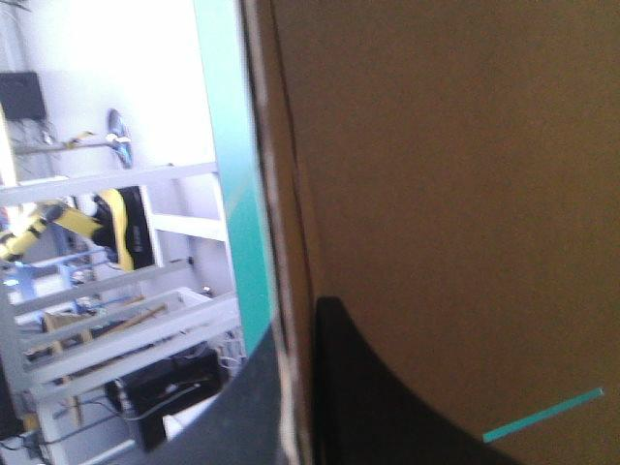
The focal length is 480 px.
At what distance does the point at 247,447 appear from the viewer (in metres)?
0.06

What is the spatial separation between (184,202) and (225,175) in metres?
1.72

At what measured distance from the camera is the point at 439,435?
0.06 metres

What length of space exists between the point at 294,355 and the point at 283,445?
0.03 m

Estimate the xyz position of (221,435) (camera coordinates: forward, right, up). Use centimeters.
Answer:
(6.5, -1.1, -3.1)

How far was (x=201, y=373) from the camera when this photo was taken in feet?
6.71

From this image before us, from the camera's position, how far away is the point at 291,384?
0.265ft

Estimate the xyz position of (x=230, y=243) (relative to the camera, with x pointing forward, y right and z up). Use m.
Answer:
(0.568, -0.090, -0.042)

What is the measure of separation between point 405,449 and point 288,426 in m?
0.02

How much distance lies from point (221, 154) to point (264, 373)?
0.47m

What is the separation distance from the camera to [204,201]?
6.674 feet

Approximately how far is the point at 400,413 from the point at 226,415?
25 mm

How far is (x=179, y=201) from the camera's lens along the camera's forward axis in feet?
7.36

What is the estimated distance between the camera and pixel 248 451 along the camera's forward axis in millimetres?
60

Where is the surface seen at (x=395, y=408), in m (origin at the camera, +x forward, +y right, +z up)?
(0.071, 0.013, -0.030)

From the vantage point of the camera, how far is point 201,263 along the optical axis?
2.16m

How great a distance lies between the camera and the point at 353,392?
0.249ft
